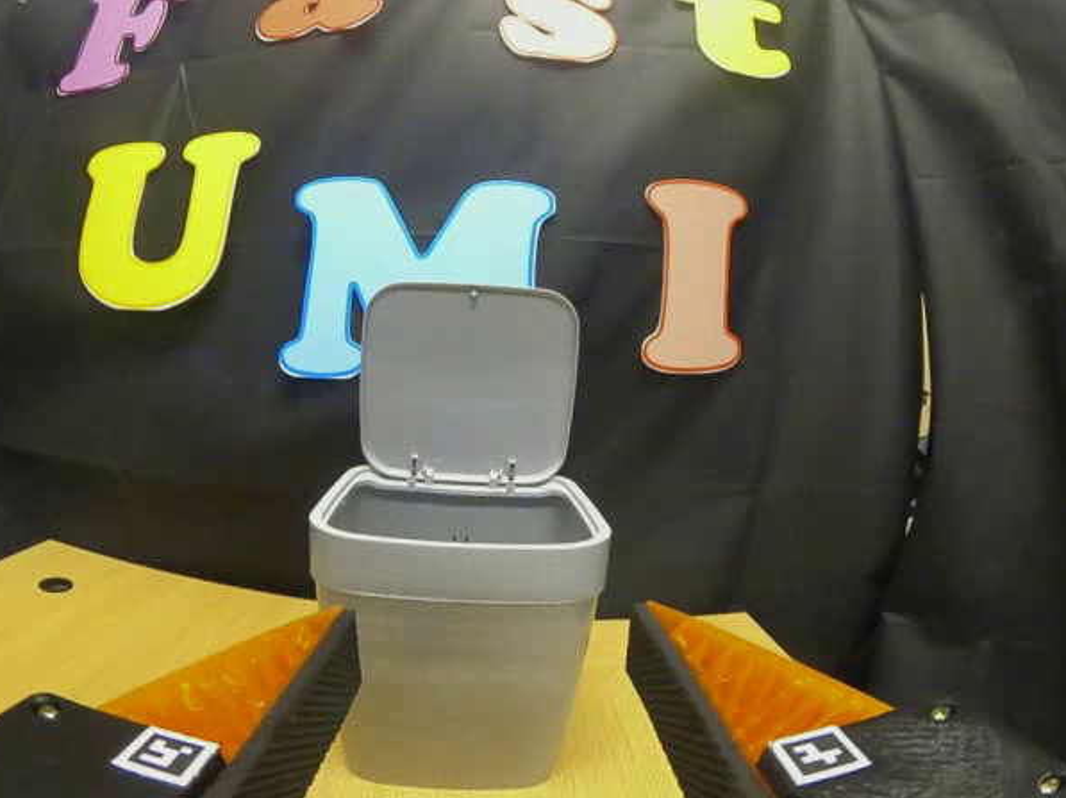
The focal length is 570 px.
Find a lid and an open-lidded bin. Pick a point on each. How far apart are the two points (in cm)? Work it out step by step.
Lid: pixel (468, 343), depth ≈ 49.2 cm
Open-lidded bin: pixel (454, 531), depth ≈ 52.2 cm
Offset in the image plane ≈ 20.0 cm
Depth offset = 52.2 - 49.2 = 3.0 cm
Distance = sqrt(offset in the image plane^2 + depth offset^2) = sqrt(20.0^2 + 3.0^2) = 20.2 cm
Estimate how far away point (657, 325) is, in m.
0.740
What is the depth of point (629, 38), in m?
0.731
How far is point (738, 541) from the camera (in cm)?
77.9
